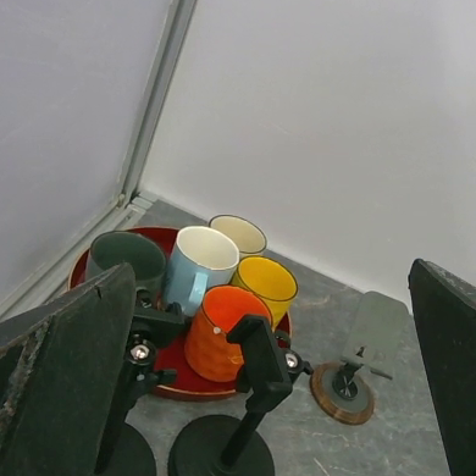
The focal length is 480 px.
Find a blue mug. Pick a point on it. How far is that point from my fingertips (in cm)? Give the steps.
Where the fingertips would meet: at (272, 275), depth ~ 14.9 cm
Blue mug: at (204, 256), depth ~ 58.8 cm
Forward = object depth - fingertip depth = 58.8 - 14.9 = 43.9 cm
Right of the fingertips ~ -8.8 cm
Down from the fingertips ~ 3.2 cm
Total distance = sqrt(forward**2 + right**2 + down**2) = sqrt(43.9**2 + (-8.8)**2 + 3.2**2) = 44.9 cm
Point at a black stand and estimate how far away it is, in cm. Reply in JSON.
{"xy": [220, 463], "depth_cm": 47.5}
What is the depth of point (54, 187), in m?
0.599
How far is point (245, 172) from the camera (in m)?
0.844
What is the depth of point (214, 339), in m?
0.533
